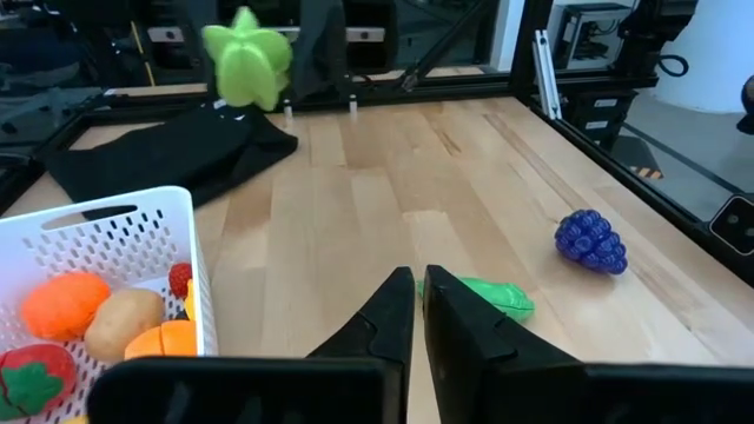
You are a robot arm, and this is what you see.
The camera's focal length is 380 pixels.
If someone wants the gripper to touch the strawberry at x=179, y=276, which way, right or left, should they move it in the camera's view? left
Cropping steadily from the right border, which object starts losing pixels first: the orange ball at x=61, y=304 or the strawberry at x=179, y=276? the strawberry
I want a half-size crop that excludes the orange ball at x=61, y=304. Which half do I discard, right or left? left
